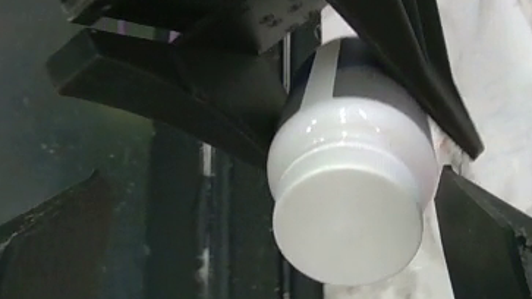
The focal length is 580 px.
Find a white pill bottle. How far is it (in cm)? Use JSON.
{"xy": [353, 166], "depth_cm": 14.0}
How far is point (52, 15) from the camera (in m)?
0.585
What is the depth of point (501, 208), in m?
0.113
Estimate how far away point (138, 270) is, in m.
0.481
